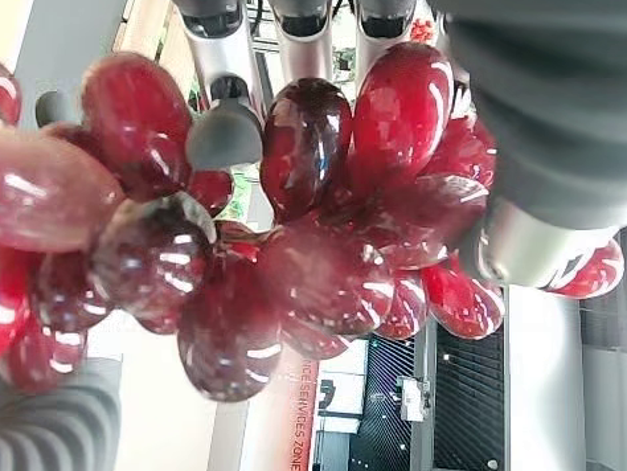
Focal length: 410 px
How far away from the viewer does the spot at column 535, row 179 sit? 6.8 cm or so.
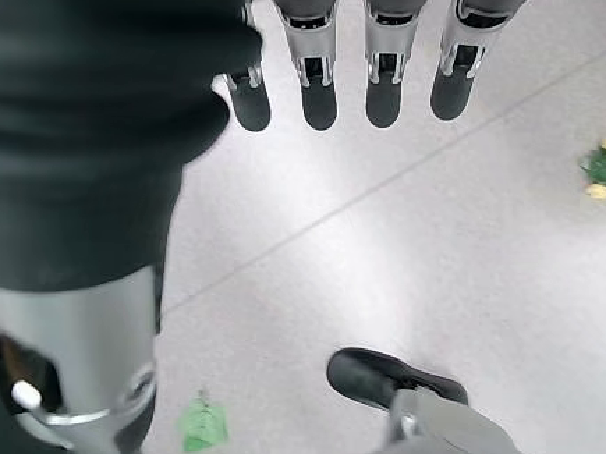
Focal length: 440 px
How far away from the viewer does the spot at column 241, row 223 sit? 68.7 cm or so.
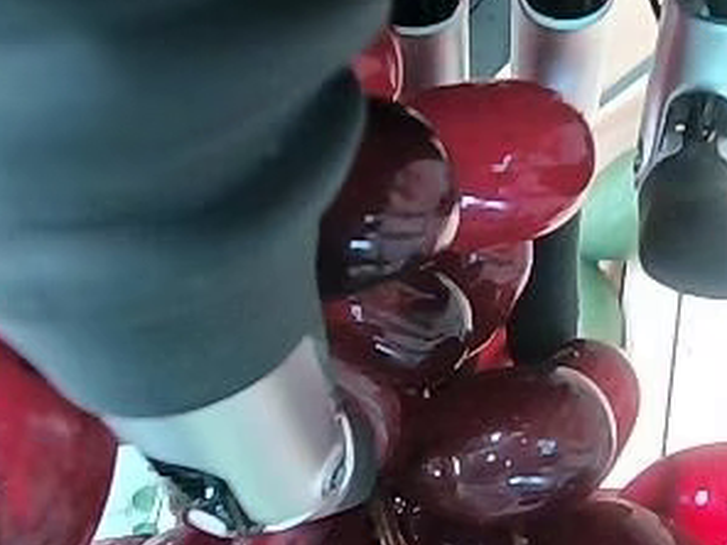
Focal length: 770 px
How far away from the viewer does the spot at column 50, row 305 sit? 6.1 cm or so.
